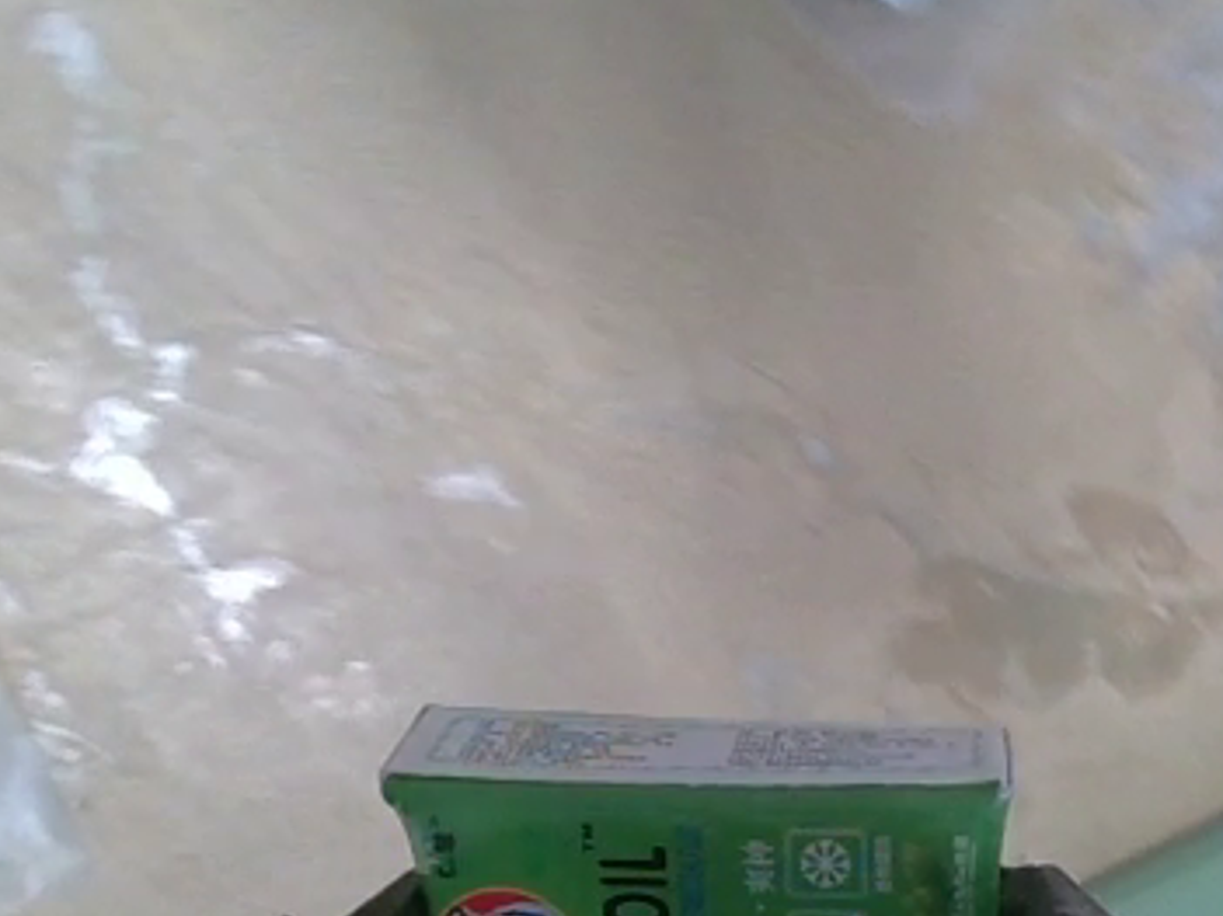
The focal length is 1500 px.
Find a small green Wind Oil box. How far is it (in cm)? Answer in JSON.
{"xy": [702, 900], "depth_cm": 13.0}
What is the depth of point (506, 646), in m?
0.237
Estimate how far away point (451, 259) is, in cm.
20.2
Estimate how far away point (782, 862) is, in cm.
12.9
